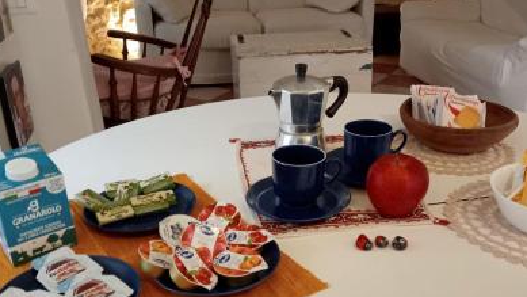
For the log: distance between the wooden bowl @ (462,136) and the milk carton @ (26,202), in m? No need to be exact. Just the number.
0.7
between the wooden bowl @ (462,136) and the milk carton @ (26,202) which is further from camera
wooden bowl
Pixel (289,292) is how far from pixel (325,224), in m? No need to be exact. Just the number.
0.2
What's the distance from my viewpoint to pixel (340,225), in m? No need to be exact. Just the number.
1.2
what is distance of pixel (209,175) to the camera
(Unit: m) No need to be exact. Just the number.
1.4
Straight-line distance, pixel (209,175) to pixel (340,225), in m? No need to be exact. Just the number.
0.3
More than 0.7 m between the camera and pixel (325,224)?
Yes
Does pixel (289,292) lie beyond 0.8 m of the camera?
Yes
